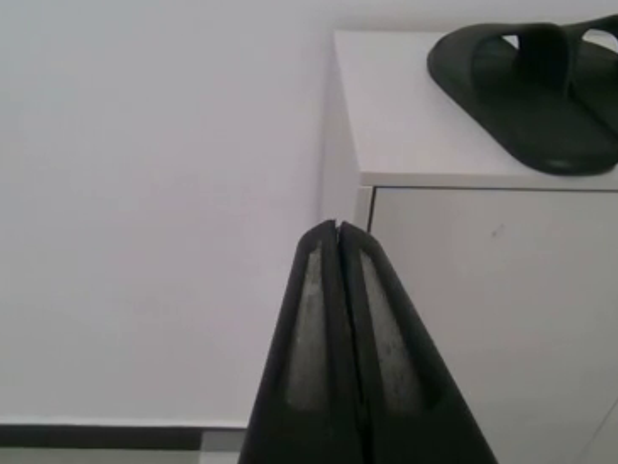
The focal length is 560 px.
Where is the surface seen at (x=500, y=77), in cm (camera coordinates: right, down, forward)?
(12.8, -10.4, 37.8)

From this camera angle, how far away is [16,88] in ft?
1.678

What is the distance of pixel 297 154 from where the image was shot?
563mm

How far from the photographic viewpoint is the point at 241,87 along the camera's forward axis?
0.525 meters

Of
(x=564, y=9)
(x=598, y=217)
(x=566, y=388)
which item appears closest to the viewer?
(x=598, y=217)

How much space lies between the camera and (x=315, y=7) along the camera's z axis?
49.2cm

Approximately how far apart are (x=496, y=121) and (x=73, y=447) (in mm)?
802

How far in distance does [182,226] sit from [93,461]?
0.466 metres

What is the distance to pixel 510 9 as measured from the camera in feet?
1.661

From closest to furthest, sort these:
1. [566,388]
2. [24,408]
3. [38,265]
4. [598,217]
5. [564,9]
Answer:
[598,217], [566,388], [564,9], [38,265], [24,408]

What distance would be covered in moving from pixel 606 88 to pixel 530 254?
132 mm

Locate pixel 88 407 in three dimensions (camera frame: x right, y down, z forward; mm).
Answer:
(-326, 258, 784)

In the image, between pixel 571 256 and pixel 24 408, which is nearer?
pixel 571 256

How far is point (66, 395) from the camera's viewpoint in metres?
0.767

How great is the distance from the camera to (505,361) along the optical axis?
39.6 cm

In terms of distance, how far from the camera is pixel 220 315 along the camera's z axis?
0.686m

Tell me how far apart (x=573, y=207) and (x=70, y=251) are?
1.715 feet

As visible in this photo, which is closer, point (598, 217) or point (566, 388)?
point (598, 217)

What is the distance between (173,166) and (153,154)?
0.076 feet

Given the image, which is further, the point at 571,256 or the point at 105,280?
the point at 105,280

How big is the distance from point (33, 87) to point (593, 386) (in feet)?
1.803

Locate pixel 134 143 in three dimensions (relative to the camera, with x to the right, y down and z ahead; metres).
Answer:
(-0.175, -0.089, 0.550)

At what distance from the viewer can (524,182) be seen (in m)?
0.302
